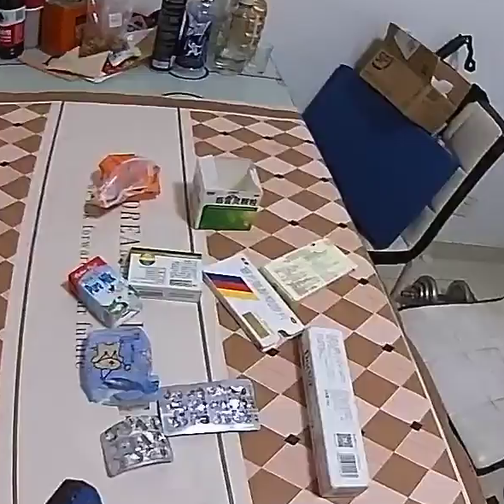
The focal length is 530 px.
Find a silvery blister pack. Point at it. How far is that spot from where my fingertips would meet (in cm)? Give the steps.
Where the fingertips would meet: pixel (315, 468), depth ≈ 13.1 cm
Silvery blister pack: pixel (190, 407), depth ≈ 55.4 cm
Ahead = object depth - fingertip depth = 55.4 - 13.1 = 42.3 cm
Right of the fingertips ≈ -13.5 cm
Down from the fingertips ≈ 4.8 cm
Total distance = √(ahead² + right² + down²) = √(42.3² + (-13.5)² + 4.8²) = 44.7 cm
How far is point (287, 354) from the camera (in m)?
0.642
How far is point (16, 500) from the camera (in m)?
0.432
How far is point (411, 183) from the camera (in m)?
1.179
